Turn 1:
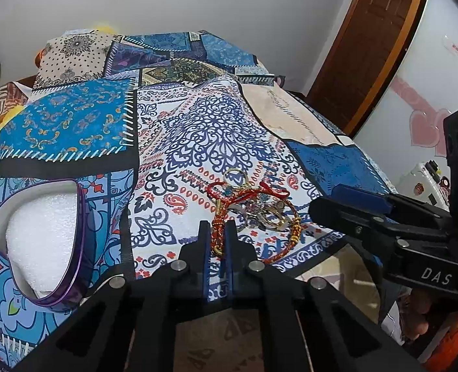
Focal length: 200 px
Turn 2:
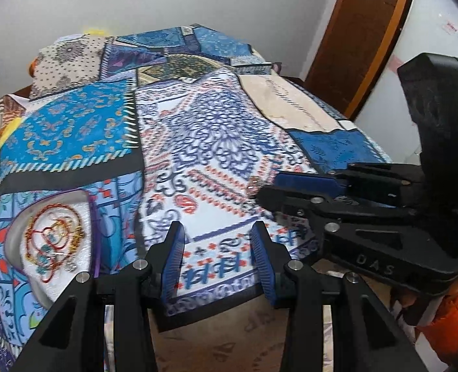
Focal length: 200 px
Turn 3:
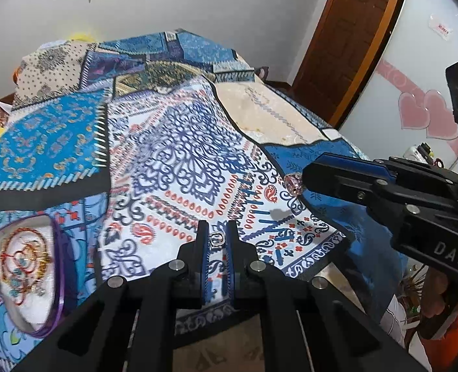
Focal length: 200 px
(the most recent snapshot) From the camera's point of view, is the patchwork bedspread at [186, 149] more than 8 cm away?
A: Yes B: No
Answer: A: Yes
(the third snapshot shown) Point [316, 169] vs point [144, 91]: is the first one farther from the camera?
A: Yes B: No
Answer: B: No
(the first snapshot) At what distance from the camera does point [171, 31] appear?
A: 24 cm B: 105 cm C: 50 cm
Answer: B: 105 cm
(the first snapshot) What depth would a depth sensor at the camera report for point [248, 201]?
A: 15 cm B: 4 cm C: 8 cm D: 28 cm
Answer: A: 15 cm
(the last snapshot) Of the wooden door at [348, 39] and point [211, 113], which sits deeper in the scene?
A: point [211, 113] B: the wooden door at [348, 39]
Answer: B: the wooden door at [348, 39]
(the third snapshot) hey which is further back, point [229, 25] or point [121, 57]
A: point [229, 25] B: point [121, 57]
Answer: A: point [229, 25]
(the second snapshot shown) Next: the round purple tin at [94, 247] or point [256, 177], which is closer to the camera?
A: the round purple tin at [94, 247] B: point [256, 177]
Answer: A: the round purple tin at [94, 247]
